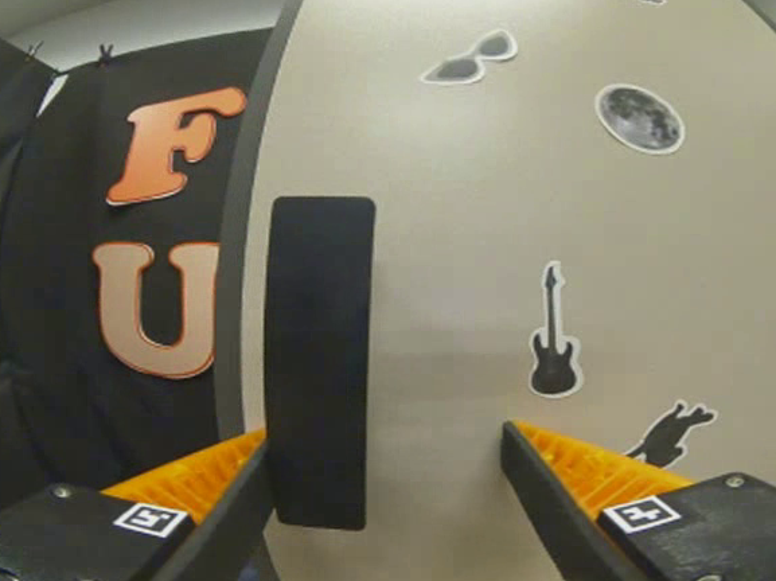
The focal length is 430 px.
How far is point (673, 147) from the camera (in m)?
0.172
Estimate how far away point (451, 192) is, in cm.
16.6
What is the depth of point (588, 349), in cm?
15.4
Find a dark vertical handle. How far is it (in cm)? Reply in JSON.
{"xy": [320, 361], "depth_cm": 11.8}
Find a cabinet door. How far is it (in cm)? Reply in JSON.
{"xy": [550, 310], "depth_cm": 15.7}
